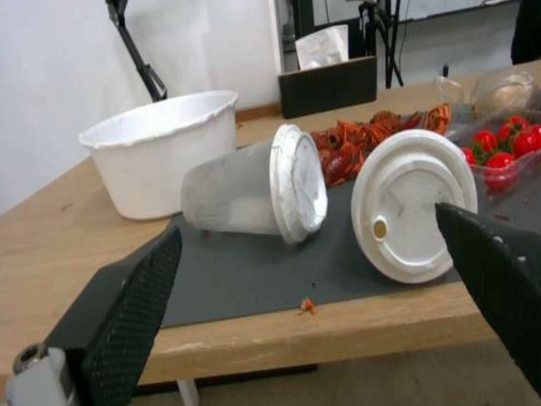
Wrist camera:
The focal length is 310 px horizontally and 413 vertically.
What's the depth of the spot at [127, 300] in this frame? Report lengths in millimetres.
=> About 85 mm.
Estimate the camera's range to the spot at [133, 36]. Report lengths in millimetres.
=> 788 mm, roughly.
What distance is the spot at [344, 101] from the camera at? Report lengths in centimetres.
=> 71.9 cm or so.
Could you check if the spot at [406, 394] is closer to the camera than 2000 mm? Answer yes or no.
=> Yes.
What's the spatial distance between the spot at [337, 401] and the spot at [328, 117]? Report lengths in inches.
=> I get 29.4 in.
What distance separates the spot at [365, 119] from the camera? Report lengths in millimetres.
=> 623 mm, roughly.
